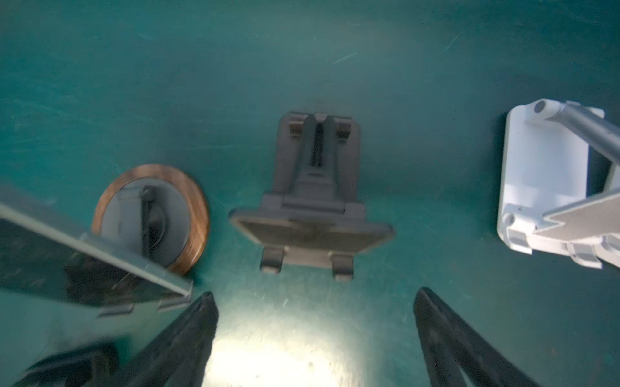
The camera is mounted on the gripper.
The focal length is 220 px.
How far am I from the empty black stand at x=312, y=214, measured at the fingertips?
I estimate 41 millimeters.
